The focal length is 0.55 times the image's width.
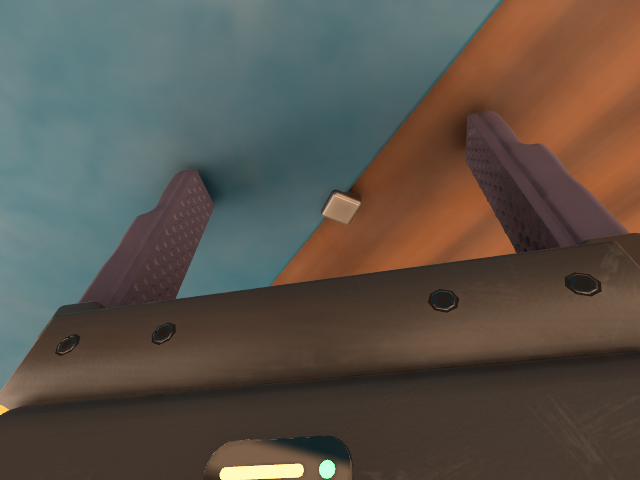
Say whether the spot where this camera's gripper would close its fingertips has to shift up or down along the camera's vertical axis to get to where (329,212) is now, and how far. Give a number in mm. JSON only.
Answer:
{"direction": "down", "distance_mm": 19}

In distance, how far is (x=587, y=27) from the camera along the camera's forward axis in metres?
0.121

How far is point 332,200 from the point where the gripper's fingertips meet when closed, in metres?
0.017

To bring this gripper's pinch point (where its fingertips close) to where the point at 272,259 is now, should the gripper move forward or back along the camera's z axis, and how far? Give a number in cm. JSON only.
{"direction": "forward", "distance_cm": 3.9}

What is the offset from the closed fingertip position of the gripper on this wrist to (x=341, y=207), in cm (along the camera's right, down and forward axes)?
(0.6, 1.6, 1.2)

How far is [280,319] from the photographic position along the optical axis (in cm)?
6.4

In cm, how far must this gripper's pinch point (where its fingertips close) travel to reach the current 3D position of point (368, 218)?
3.9

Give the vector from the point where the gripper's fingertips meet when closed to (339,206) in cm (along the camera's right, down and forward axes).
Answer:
(0.5, 1.6, 1.2)

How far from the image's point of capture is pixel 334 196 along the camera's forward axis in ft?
0.520

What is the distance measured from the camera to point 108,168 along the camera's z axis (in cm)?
15.6

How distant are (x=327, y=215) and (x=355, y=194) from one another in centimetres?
1.6

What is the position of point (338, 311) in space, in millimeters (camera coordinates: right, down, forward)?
(3, 12, 62)

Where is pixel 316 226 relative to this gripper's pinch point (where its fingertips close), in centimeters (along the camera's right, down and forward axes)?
(-0.5, 2.4, 2.4)

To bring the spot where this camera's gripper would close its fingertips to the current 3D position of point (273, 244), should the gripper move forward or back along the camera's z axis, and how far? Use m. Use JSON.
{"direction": "forward", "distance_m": 0.032}

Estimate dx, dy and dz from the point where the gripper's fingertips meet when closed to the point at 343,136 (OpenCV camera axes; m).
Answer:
(0.006, -0.010, -0.006)

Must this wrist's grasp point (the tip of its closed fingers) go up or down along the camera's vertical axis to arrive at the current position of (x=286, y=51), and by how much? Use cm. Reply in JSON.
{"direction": "up", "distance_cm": 3.3}

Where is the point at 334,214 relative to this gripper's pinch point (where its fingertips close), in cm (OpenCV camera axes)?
(0.3, 1.9, 1.5)

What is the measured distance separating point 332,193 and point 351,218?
16mm

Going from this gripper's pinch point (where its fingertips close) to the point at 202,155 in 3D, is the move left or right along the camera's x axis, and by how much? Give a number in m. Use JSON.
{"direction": "left", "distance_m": 0.052}
